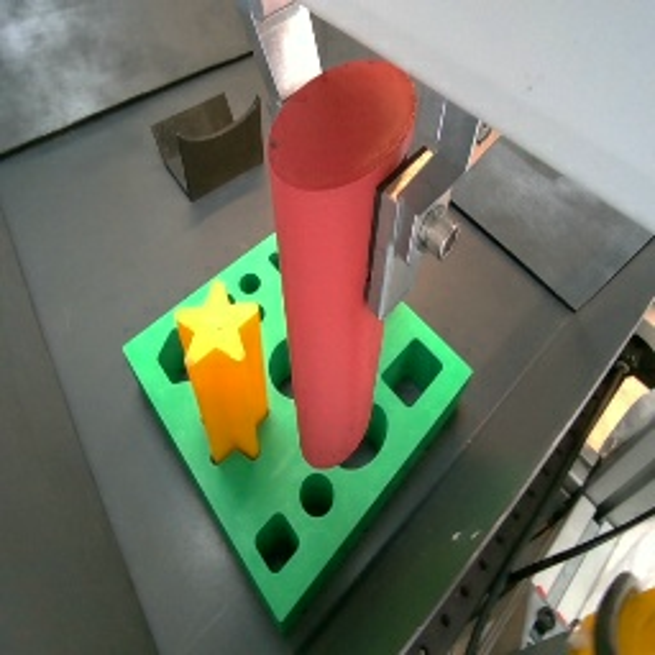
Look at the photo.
Comparing point <374, 433> and point <510, 433>, the more distant object is point <374, 433>.
Measured point to point, point <223, 321> and point <341, 142> are 6.2 inches apart.
The depth offset of point <303, 464> relative to point <341, 142> is 7.9 inches.
Looking through the camera, point <193, 354> is about 9.6 inches away.
The distance separating point <510, 433> and point <374, 433> is roughly 4.6 inches.
